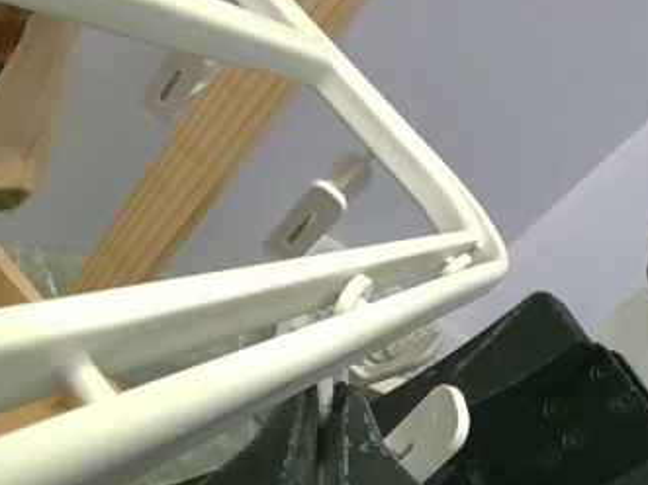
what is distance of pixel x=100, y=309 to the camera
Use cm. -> Pixel x=100, y=309 sits about 9.7cm away.
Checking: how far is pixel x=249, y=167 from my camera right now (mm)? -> Pixel x=249, y=167 sits about 807mm away.
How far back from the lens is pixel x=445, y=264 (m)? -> Depth: 0.179m.
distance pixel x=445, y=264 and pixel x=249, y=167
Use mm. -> Somewhere around 643mm.
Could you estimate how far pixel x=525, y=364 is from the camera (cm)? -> 18.3cm.
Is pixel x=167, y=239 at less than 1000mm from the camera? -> yep
